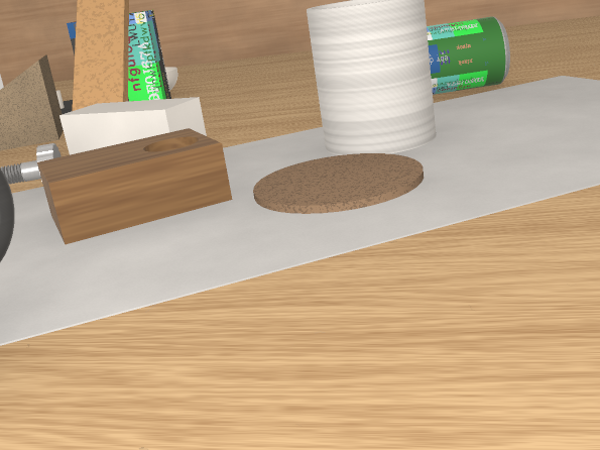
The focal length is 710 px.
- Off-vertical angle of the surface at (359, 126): 0°
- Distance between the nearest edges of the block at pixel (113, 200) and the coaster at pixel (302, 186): 12 millimetres
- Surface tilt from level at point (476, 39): 59°
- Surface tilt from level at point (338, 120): 90°
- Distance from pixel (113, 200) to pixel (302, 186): 93 millimetres
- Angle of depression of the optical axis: 19°
